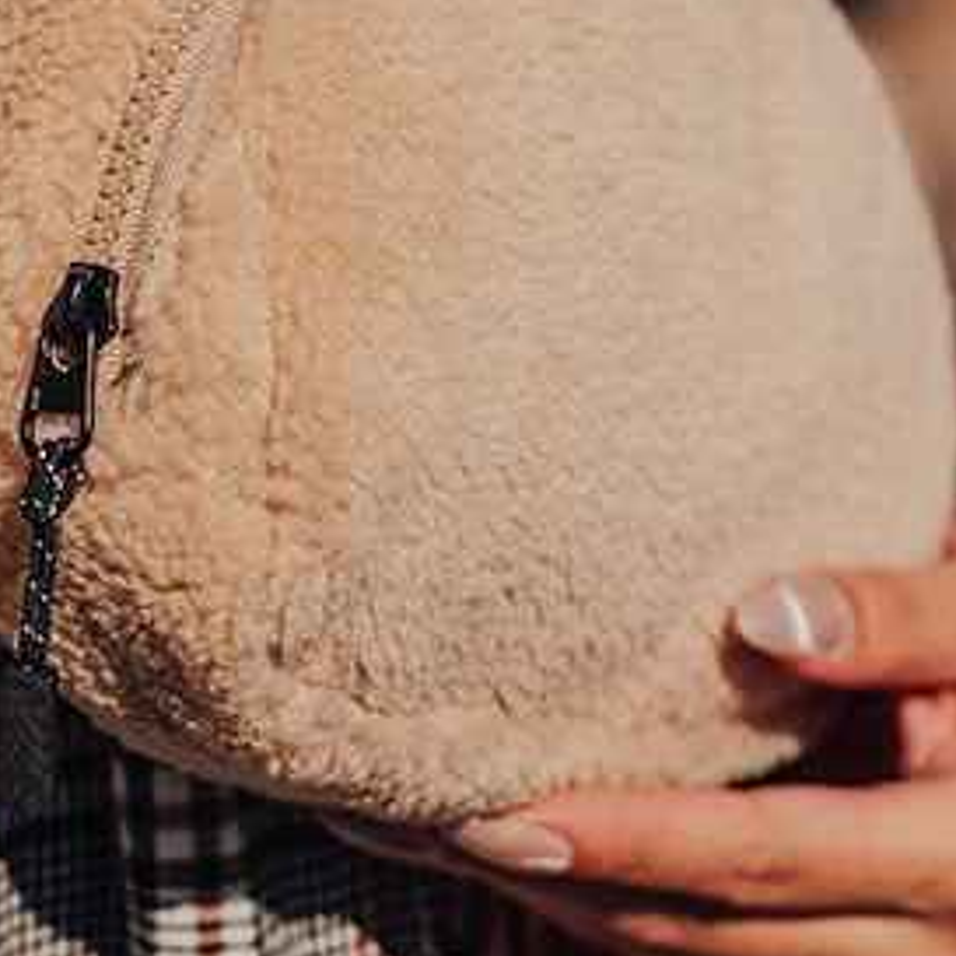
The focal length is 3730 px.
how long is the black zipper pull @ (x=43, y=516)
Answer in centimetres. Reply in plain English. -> That's around 10.0 centimeters.
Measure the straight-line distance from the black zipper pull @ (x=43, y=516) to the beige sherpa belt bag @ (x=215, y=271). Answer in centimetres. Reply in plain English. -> Just about 5.3 centimeters.
